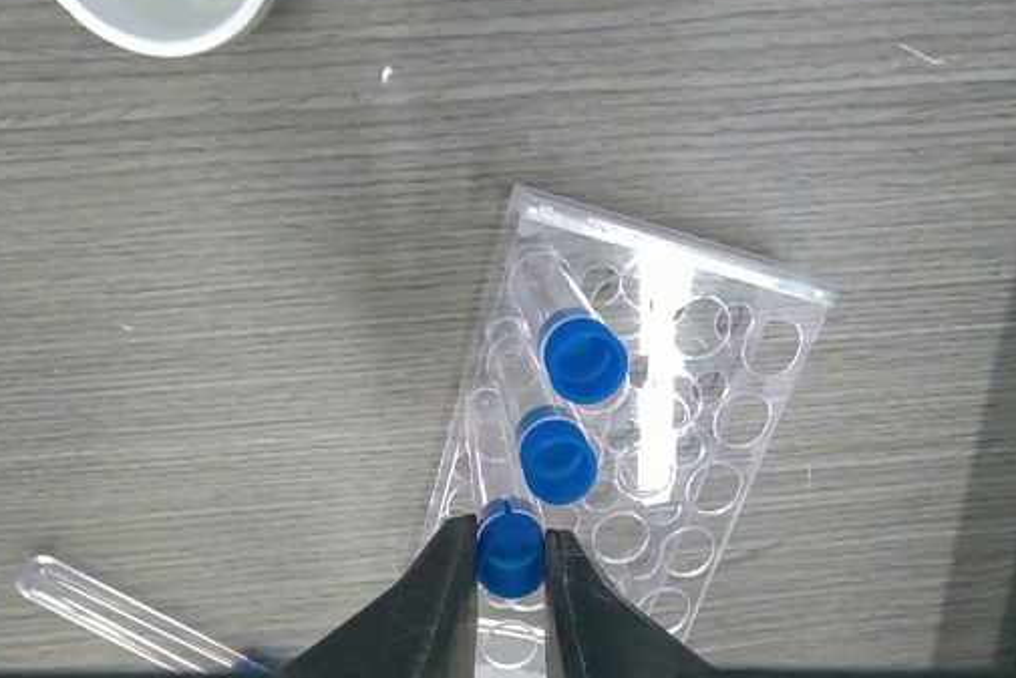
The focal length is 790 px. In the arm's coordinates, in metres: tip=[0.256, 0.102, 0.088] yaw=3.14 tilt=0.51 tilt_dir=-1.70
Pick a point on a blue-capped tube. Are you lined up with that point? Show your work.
Blue-capped tube: at (512, 558)
Going straight down, the gripper lands at: (509, 547)
Gap right in the picture ≈ 0.000 m
Gap up in the picture ≈ 0.006 m
Picture right, in the arm's axes = (cos(yaw), sin(yaw)) = (cos(3.14), sin(3.14)) = (-1.000, 0.002)
Picture up, in the arm's axes = (-sin(yaw), cos(yaw)) = (-0.002, -1.000)
Move = gap right × picture right + gap up × picture up = 0.000 × (-1.000, 0.002) + 0.006 × (-0.002, -1.000) = (0.000, -0.006) m
New position = tip + move = (0.256, 0.102) + (0.000, -0.006) = (0.256, 0.096) m
Distance to move = √(0.000² + (-0.006)²) = 0.006 m
Lined up (within 0.02 m)? 0.006 < 0.02, so yes
